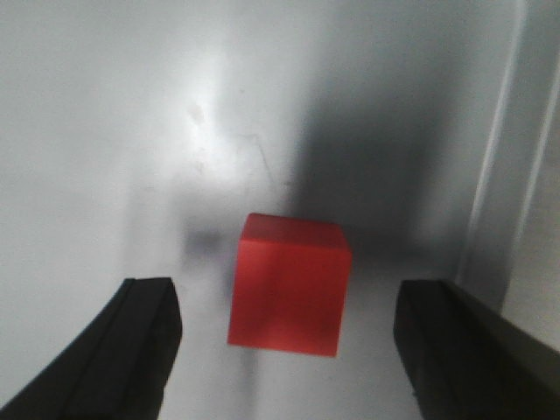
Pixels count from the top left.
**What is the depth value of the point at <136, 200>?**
The camera sees the point at <136, 200> at a depth of 16.8 centimeters.

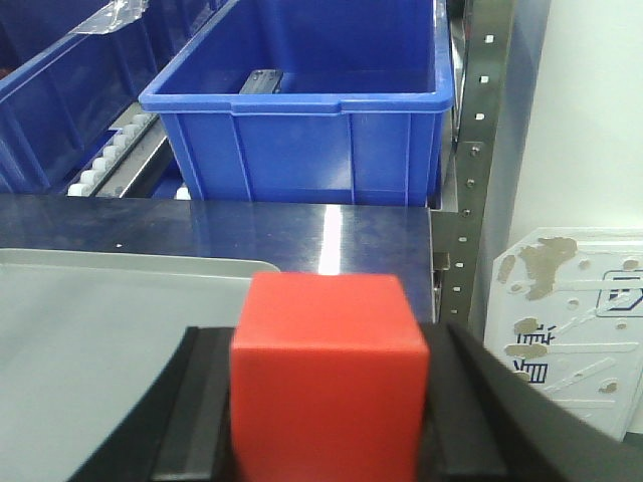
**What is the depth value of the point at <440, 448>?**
The camera sees the point at <440, 448> at a depth of 7.5 centimeters.

